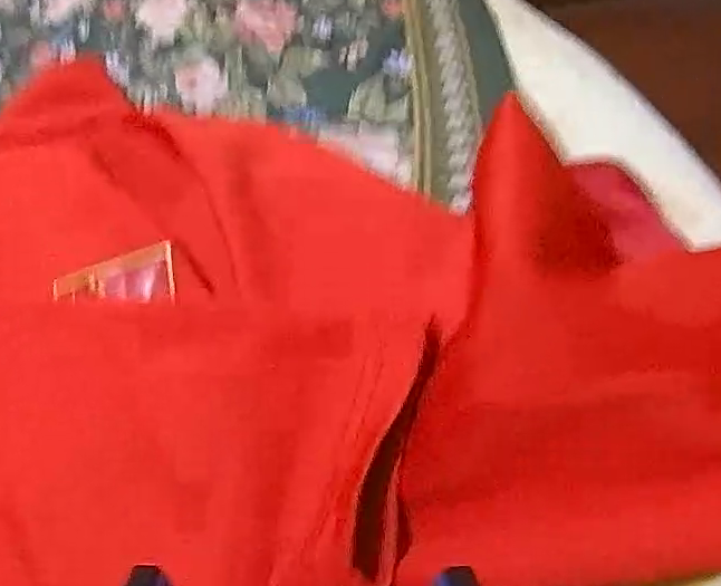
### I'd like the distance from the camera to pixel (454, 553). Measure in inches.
7.0 inches.

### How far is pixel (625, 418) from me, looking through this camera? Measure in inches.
6.9 inches.

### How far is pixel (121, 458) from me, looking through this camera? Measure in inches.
8.6 inches.

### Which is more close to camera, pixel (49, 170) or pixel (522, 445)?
Pixel (522, 445).

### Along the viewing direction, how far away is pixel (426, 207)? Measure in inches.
11.8 inches.

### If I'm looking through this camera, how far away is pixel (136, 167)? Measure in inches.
11.9 inches.

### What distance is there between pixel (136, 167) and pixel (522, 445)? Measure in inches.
8.5 inches.

